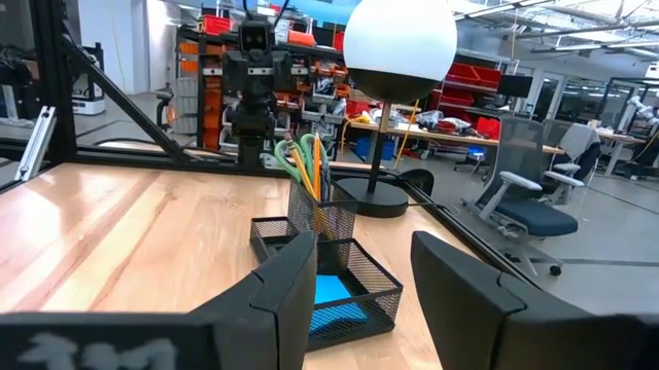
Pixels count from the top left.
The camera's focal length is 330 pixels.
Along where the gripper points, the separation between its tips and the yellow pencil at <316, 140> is 349 millimetres.
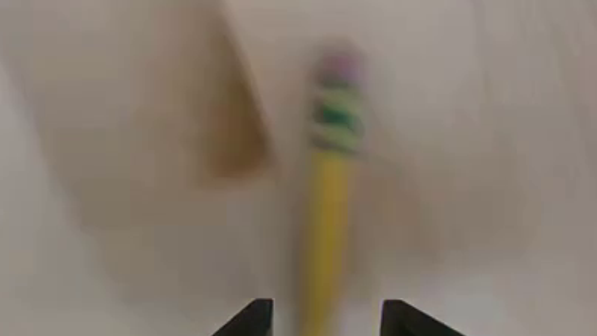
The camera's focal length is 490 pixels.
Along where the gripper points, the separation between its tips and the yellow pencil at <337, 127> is 9 millimetres.
